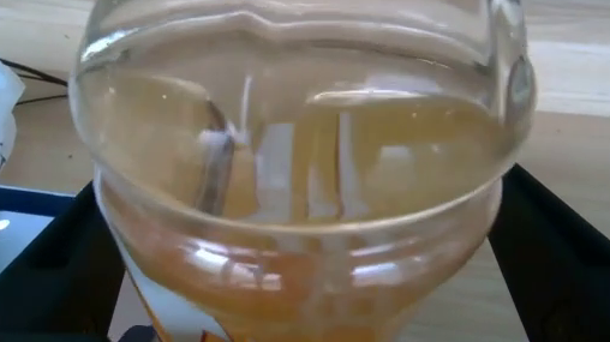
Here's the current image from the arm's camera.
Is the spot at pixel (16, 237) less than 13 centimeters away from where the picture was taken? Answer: no
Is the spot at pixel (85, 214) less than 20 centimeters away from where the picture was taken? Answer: yes
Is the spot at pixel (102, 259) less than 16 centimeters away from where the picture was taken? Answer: yes
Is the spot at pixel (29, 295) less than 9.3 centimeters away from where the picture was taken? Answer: yes
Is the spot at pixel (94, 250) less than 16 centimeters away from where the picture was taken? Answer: yes
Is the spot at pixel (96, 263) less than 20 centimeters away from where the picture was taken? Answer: yes
